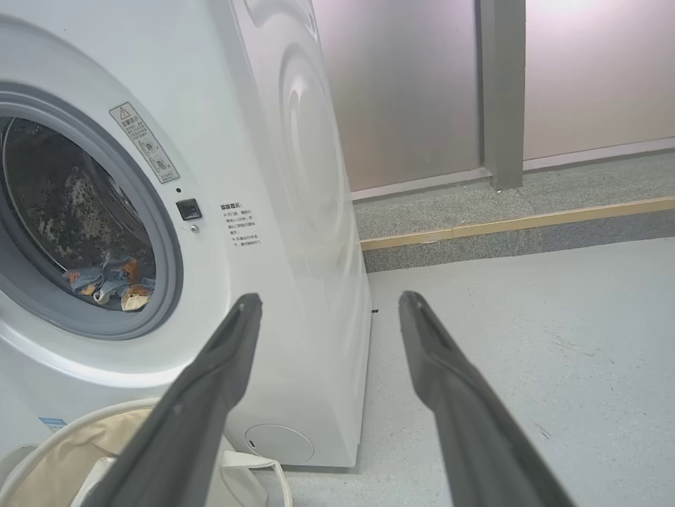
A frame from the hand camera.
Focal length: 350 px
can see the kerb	Yes
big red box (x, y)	Not found
